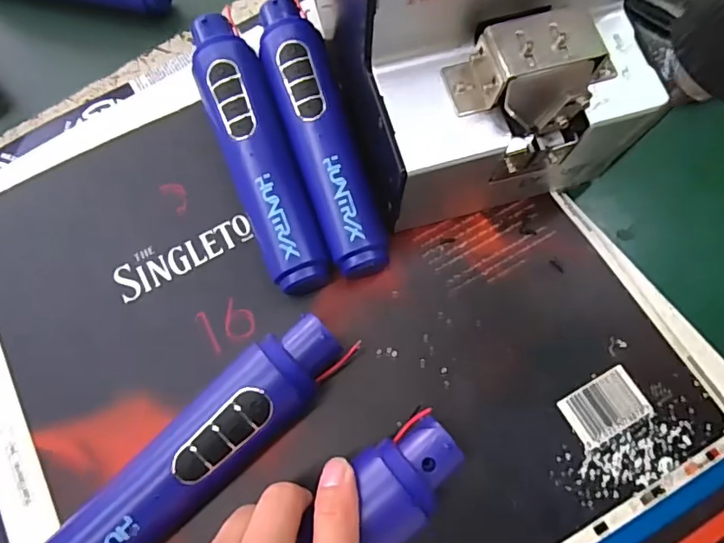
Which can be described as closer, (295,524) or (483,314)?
(295,524)

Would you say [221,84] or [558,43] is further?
[221,84]

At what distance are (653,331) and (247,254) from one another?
0.222m

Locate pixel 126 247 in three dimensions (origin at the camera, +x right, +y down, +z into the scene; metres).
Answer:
(-0.137, -0.014, 0.293)

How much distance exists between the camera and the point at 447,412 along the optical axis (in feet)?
0.881

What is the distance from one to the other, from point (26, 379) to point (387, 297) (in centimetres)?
19.9

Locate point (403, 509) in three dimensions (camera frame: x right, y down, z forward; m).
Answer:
(0.017, 0.100, 0.225)

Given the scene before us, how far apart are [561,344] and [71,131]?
0.316m

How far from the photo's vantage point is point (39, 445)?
0.262 m

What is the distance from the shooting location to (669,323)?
0.279 metres

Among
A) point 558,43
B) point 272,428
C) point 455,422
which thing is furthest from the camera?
point 455,422

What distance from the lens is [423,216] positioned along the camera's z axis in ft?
0.974

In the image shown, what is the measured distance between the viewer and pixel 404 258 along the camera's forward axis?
28.9cm

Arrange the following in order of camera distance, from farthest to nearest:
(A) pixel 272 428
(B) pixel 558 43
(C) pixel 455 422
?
(C) pixel 455 422, (A) pixel 272 428, (B) pixel 558 43

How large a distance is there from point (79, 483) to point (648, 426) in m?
0.284

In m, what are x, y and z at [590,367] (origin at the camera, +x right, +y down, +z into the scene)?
(0.116, 0.048, 0.272)

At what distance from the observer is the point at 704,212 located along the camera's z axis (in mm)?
331

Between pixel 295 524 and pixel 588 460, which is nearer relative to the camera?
pixel 295 524

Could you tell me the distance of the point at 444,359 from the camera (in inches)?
10.82

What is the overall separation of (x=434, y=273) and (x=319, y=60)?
0.445 feet

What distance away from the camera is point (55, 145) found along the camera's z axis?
1.018ft

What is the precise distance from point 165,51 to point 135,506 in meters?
0.274

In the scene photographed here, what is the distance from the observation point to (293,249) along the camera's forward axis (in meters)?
0.259
